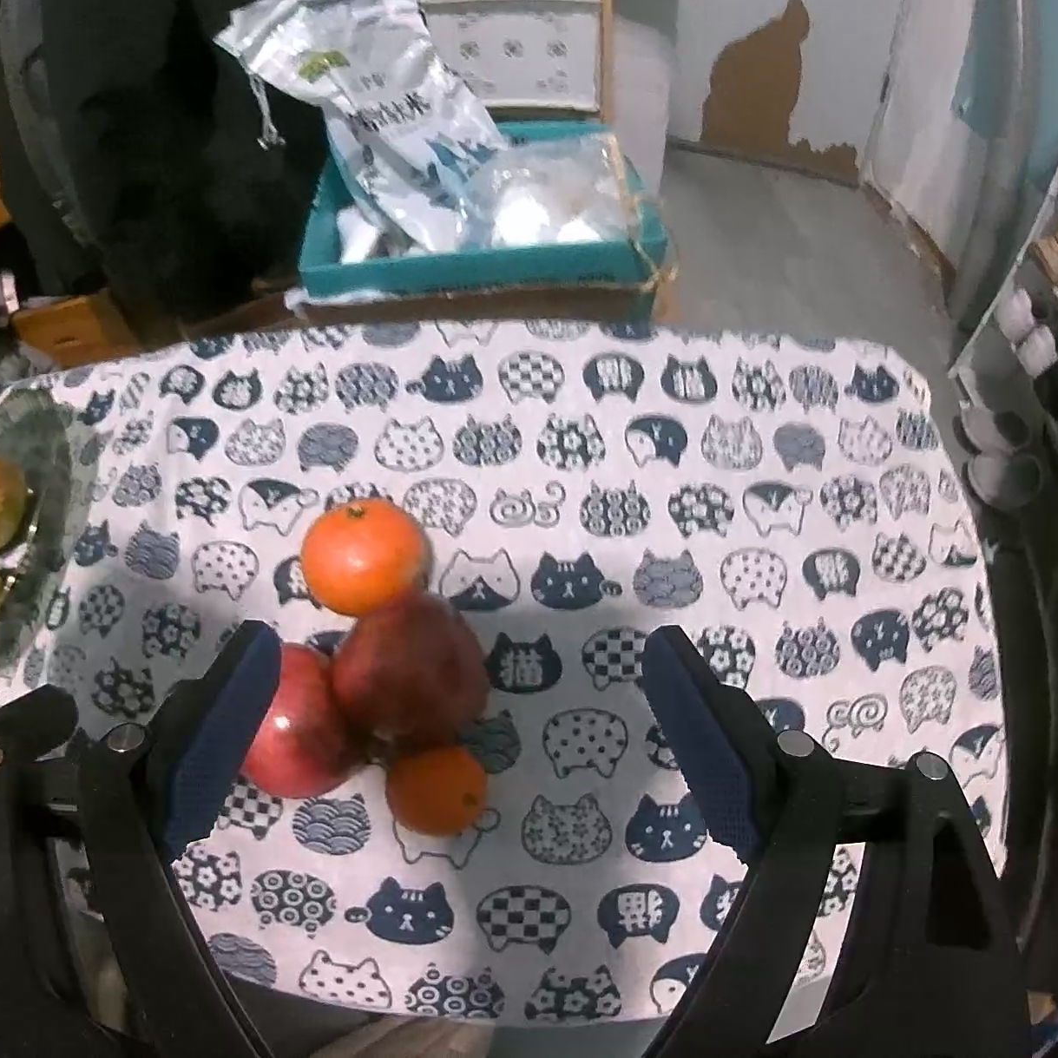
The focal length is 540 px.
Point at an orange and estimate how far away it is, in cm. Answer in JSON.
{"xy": [363, 554], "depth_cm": 24.7}
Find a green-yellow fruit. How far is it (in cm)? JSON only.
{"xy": [6, 488], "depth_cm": 30.7}
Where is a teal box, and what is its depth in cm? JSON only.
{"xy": [551, 264], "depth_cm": 45.6}
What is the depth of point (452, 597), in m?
0.288
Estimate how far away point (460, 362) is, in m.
0.345
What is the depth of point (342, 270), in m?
0.460
